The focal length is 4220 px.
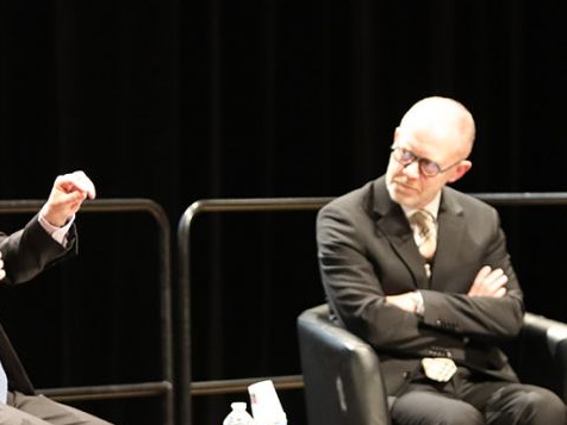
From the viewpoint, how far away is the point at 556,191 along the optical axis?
1386 cm

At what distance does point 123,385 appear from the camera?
11075mm

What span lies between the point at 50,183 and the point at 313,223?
1.76 metres

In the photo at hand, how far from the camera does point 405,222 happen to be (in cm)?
884

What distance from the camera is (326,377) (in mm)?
8650

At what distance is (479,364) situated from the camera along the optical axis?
29.0 feet

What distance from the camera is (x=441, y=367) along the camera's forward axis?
868cm

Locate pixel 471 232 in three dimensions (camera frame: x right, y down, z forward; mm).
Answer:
(397, 43, 8937)

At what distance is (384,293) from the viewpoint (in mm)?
8807

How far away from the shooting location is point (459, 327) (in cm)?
865

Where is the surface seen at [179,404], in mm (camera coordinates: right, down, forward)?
(-253, 465, 10228)

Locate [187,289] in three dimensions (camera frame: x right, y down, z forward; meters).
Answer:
(-0.22, 0.18, 9.79)

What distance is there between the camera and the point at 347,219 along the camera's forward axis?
28.7 ft
